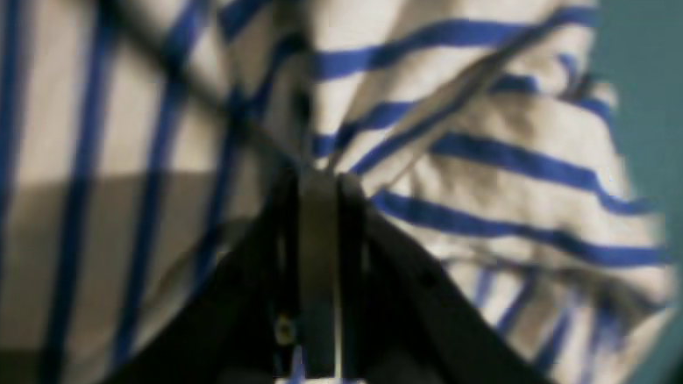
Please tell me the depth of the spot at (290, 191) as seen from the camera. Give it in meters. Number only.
0.101
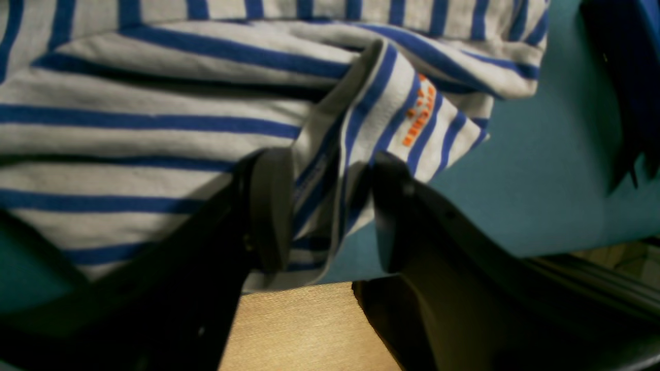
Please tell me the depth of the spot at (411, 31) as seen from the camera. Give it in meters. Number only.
0.116
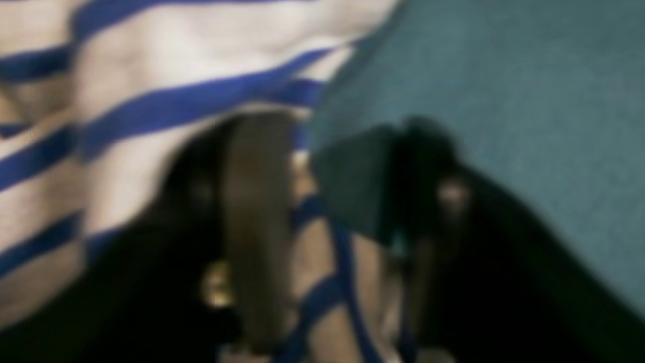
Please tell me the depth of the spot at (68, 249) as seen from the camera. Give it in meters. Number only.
0.100
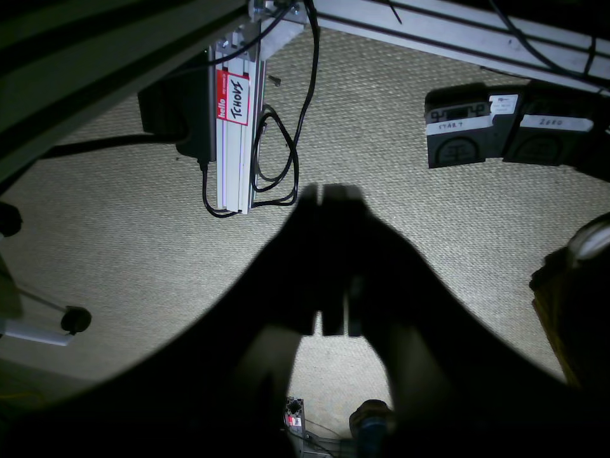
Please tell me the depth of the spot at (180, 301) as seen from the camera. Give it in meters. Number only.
1.000
